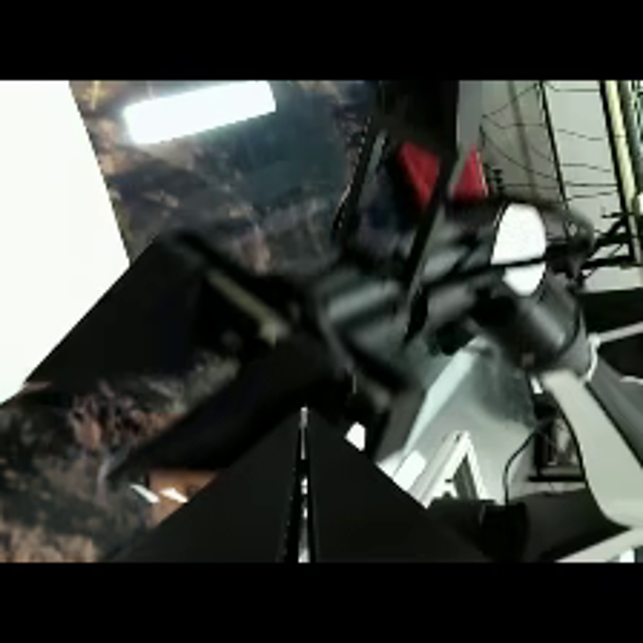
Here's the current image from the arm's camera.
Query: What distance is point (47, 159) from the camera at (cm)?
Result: Looking through the camera, point (47, 159) is about 50.5 centimeters away.
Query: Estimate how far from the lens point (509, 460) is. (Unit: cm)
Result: In this image, the depth of point (509, 460) is roughly 118.3 centimeters.
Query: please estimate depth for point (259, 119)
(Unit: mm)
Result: Point (259, 119) lies at roughly 724 millimeters from the camera.
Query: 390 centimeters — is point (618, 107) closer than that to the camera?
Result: Yes.
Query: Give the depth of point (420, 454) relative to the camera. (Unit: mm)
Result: The z-distance from the camera to point (420, 454) is 895 millimeters.
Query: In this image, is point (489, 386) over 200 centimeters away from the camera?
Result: No.
